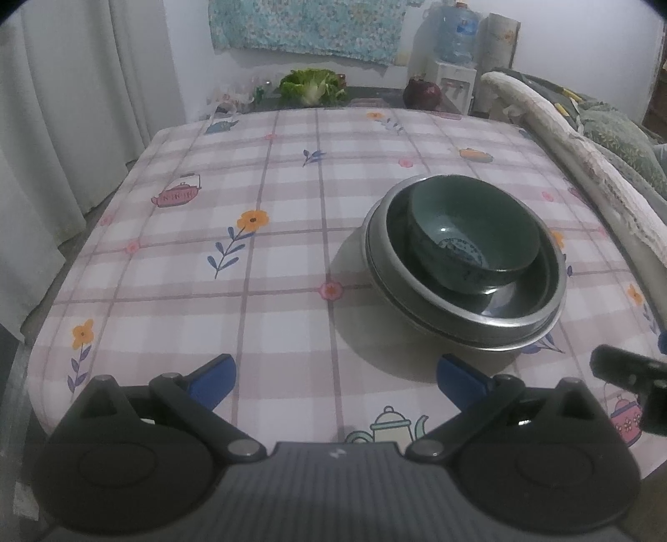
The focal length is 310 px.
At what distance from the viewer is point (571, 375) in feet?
0.698

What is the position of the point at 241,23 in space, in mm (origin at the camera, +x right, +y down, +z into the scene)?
(-616, -1687, 1418)

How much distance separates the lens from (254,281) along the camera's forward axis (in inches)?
10.94

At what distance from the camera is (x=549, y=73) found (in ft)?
4.840

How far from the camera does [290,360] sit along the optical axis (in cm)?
23.1

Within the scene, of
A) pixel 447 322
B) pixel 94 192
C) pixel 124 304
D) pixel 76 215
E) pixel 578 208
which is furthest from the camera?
pixel 94 192

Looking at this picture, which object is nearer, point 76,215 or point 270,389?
point 270,389

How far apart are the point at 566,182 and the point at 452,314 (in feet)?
1.505

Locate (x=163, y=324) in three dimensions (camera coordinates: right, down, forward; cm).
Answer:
(-15.5, 3.6, 24.7)

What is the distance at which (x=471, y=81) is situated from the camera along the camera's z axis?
155.3cm

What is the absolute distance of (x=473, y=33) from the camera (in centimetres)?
130.1

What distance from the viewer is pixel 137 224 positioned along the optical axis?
1.098 feet

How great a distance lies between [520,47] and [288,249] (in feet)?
7.568

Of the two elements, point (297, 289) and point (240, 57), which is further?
point (240, 57)

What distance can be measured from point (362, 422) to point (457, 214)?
0.208 m

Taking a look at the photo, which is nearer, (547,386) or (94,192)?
(547,386)

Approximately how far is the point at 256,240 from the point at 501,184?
13.65 inches

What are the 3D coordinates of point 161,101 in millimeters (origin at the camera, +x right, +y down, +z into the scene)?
(-984, -1030, 1330)

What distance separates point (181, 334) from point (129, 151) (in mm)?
1752

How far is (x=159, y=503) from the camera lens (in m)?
0.038

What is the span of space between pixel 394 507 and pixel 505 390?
5.9cm

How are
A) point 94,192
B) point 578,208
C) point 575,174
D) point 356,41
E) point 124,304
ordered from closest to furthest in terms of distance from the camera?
1. point 124,304
2. point 578,208
3. point 575,174
4. point 94,192
5. point 356,41

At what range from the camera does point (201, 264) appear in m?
0.291
